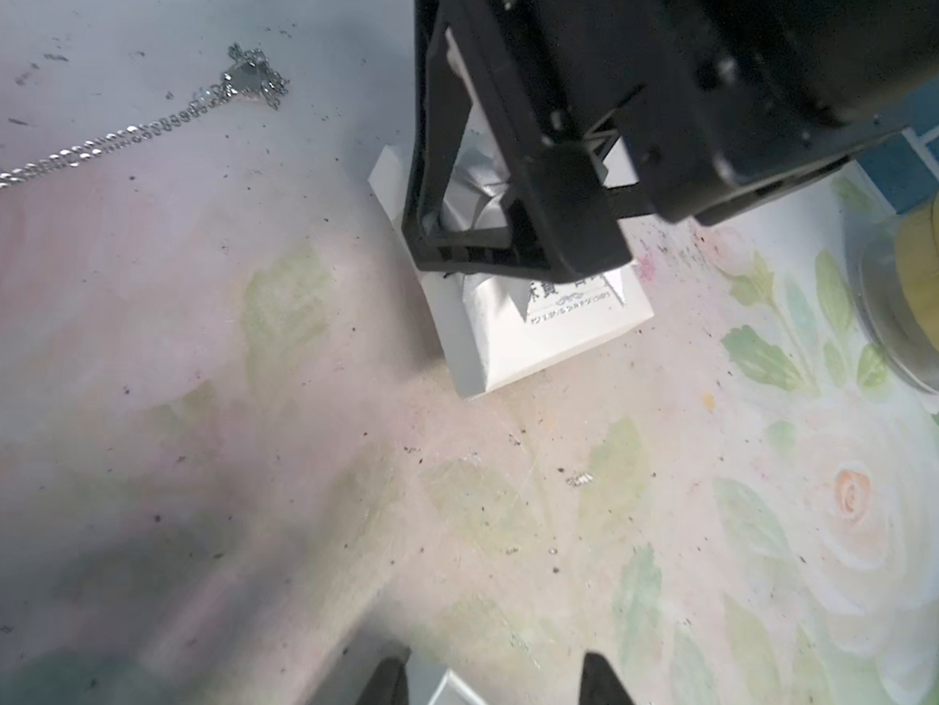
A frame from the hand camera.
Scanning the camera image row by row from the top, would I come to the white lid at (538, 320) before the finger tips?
yes

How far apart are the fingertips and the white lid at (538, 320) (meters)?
roughly 0.097 m

